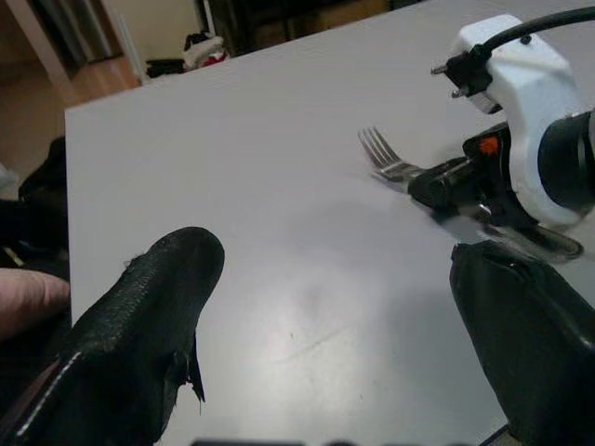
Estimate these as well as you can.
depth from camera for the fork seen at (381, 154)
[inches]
The camera is separated from the fork seen at (381, 154) by 13.7 inches.
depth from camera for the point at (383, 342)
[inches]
The camera is separated from the point at (383, 342) by 8.1 inches.
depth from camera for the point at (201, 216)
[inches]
The camera is separated from the point at (201, 216) by 12.6 inches.
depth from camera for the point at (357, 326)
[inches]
The camera is separated from the point at (357, 326) by 8.5 inches.
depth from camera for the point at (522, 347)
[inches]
The camera is separated from the point at (522, 347) by 2.8 inches.
